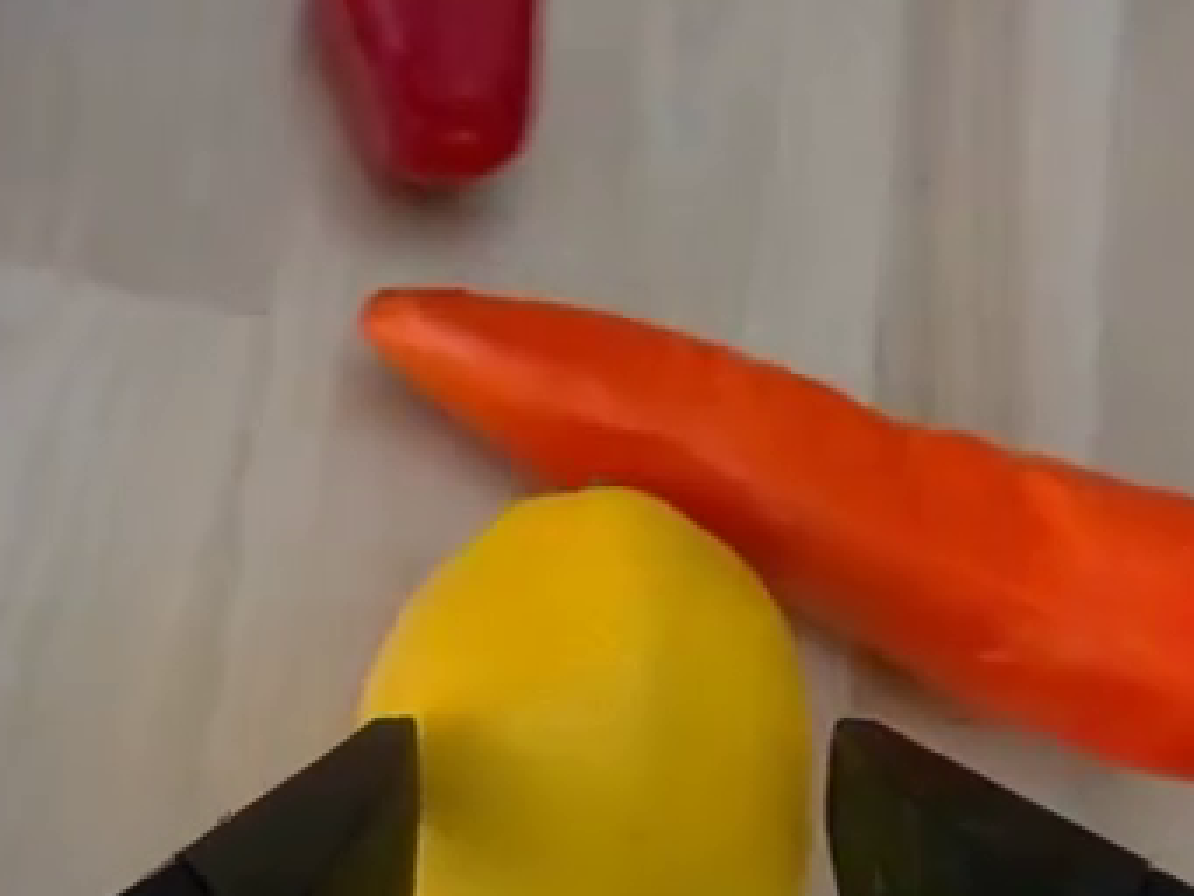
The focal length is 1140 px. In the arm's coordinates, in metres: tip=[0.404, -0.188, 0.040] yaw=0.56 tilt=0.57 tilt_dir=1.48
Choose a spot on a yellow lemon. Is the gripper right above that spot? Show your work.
Yellow lemon: at (593, 799)
Spot straight below the gripper: (625, 764)
Error right in the picture: about -0.002 m
Error up in the picture: about -0.003 m
Picture right, in the arm's axes = (cos(yaw), sin(yaw)) = (cos(0.56), sin(0.56)) = (0.847, 0.531)
Picture up, in the arm's axes = (-sin(yaw), cos(yaw)) = (-0.531, 0.847)
Move = error right * picture right + error up * picture up = -0.002 * (0.847, 0.531) + (-0.003) * (-0.531, 0.847) = (0.000, -0.004) m
Target = tip + move = (0.404, -0.188) + (0.000, -0.004) = (0.404, -0.192) m
Length of the move = sqrt(0.000^2 + (-0.004)^2) = 0.004 m
Lined up (within 0.02 m)? 0.004 < 0.02, so yes
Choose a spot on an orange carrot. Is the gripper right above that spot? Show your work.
Orange carrot: at (898, 540)
Spot straight below the gripper: (625, 764)
Error right in the picture: about 0.050 m
Error up in the picture: about 0.025 m
Picture right, in the arm's axes = (cos(yaw), sin(yaw)) = (cos(0.56), sin(0.56)) = (0.847, 0.531)
Picture up, in the arm's axes = (-sin(yaw), cos(yaw)) = (-0.531, 0.847)
Move = error right * picture right + error up * picture up = 0.050 * (0.847, 0.531) + 0.025 * (-0.531, 0.847) = (0.029, 0.048) m
Target = tip + move = (0.404, -0.188) + (0.029, 0.048) = (0.433, -0.140) m
Length of the move = sqrt(0.029^2 + 0.048^2) = 0.056 m
Lined up (within 0.02 m)? 0.056 >= 0.02, so no
